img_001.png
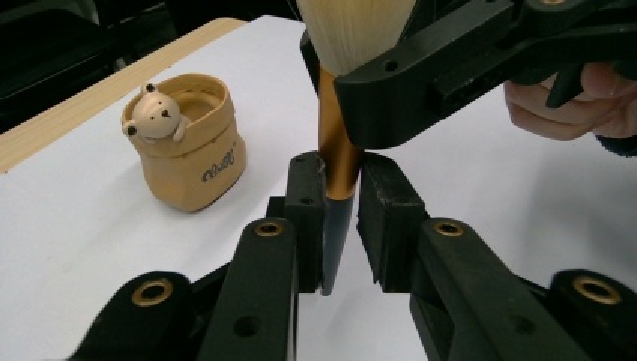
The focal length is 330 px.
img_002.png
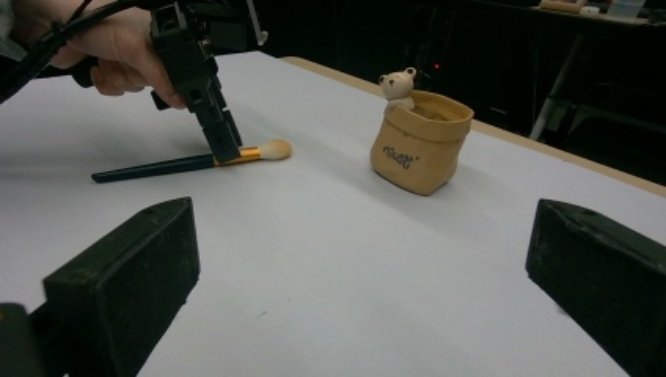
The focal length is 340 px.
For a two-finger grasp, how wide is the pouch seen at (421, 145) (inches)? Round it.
3
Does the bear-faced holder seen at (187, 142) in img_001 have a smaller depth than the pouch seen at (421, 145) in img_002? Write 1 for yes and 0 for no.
1
